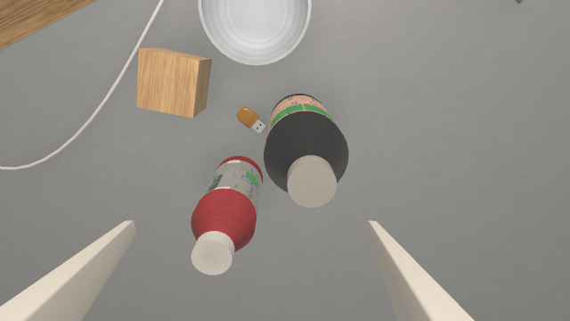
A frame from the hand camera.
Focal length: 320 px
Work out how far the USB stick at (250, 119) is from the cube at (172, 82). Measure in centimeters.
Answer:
9.1 cm
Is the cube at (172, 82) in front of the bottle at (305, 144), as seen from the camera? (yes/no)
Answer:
no
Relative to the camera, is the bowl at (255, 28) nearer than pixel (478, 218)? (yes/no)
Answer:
yes
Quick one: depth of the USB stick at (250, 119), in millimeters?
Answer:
350 mm
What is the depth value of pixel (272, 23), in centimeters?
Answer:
32.3 cm
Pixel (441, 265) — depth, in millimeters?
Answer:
423 mm
